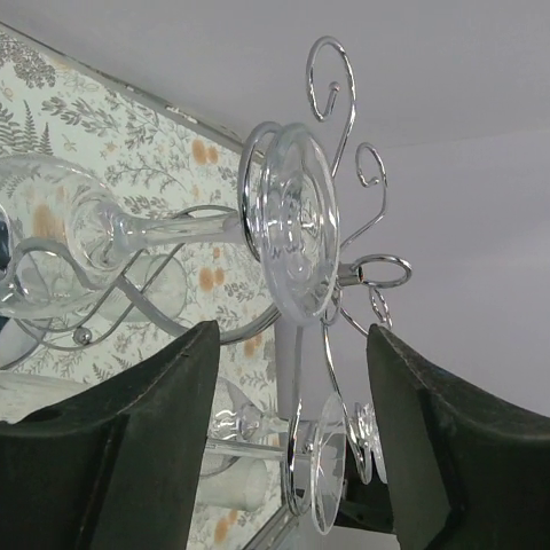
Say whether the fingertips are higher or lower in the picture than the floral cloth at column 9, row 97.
In the picture, the fingertips appear lower than the floral cloth at column 9, row 97.
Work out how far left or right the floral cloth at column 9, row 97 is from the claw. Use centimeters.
Probably 27.3 centimeters to the left.
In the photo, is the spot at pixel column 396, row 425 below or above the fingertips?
In the photo, the spot at pixel column 396, row 425 is below the fingertips.
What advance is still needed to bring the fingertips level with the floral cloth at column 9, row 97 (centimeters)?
31.8 centimeters ahead.
